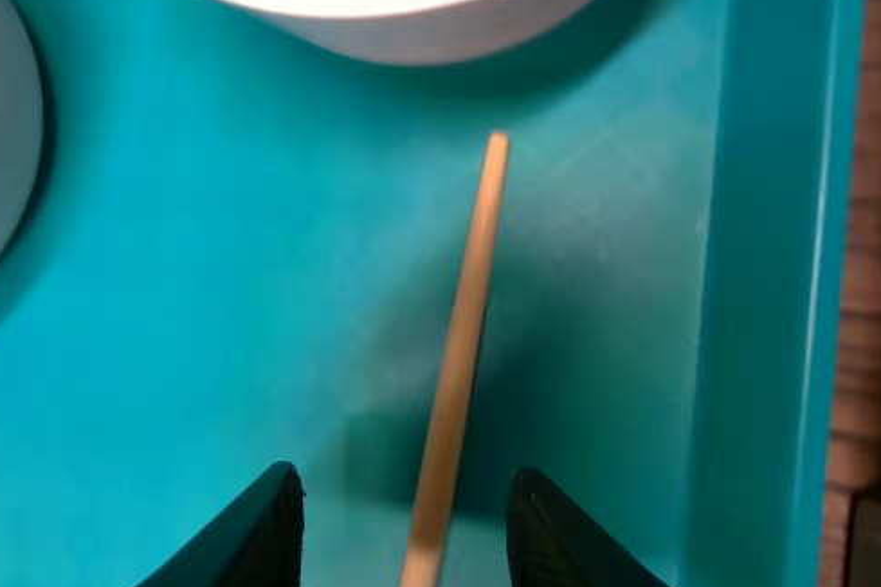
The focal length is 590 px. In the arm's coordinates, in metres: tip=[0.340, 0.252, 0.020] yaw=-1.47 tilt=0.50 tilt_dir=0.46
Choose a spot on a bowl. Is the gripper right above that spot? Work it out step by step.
Bowl: pixel (413, 13)
Where the gripper would land: (424, 456)
Offset right in the image ≈ 0.005 m
Offset up in the image ≈ 0.071 m
Image right, in the arm's axes = (cos(yaw), sin(yaw)) = (cos(-1.47), sin(-1.47)) = (0.101, -0.995)
Image up, in the arm's axes = (-sin(yaw), cos(yaw)) = (0.995, 0.101)
Move = offset right × image right + offset up × image up = 0.005 × (0.101, -0.995) + 0.071 × (0.995, 0.101) = (0.071, 0.002) m
Goal = tip + move = (0.340, 0.252) + (0.071, 0.002) = (0.411, 0.254) m
Length of the move = √(0.071² + 0.002²) = 0.071 m
Lined up (within 0.02 m)? 0.071 ≥ 0.02, so no
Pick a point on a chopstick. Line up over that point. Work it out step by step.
Chopstick: pixel (462, 353)
Where the gripper would land: (424, 456)
Offset right in the image ≈ 0.008 m
Offset up in the image ≈ 0.021 m
Image right, in the arm's axes = (cos(yaw), sin(yaw)) = (cos(-1.47), sin(-1.47)) = (0.101, -0.995)
Image up, in the arm's axes = (-sin(yaw), cos(yaw)) = (0.995, 0.101)
Move = offset right × image right + offset up × image up = 0.008 × (0.101, -0.995) + 0.021 × (0.995, 0.101) = (0.022, -0.006) m
Goal = tip + move = (0.340, 0.252) + (0.022, -0.006) = (0.362, 0.246) m
Length of the move = √(0.022² + (-0.006)²) = 0.023 m
Lined up to begin with (within 0.02 m)? 0.023 ≥ 0.02, so no
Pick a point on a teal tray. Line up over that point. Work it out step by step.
Teal tray: pixel (193, 339)
Where the gripper would land: (424, 456)
Offset right in the image ≈ -0.053 m
Offset up in the image ≈ 0.023 m
Image right, in the arm's axes = (cos(yaw), sin(yaw)) = (cos(-1.47), sin(-1.47)) = (0.101, -0.995)
Image up, in the arm's axes = (-sin(yaw), cos(yaw)) = (0.995, 0.101)
Move = offset right × image right + offset up × image up = -0.053 × (0.101, -0.995) + 0.023 × (0.995, 0.101) = (0.018, 0.055) m
Goal = tip + move = (0.340, 0.252) + (0.018, 0.055) = (0.358, 0.307) m
Length of the move = √(0.018² + 0.055²) = 0.058 m
Lined up to begin with (within 0.02 m)? 0.058 ≥ 0.02, so no
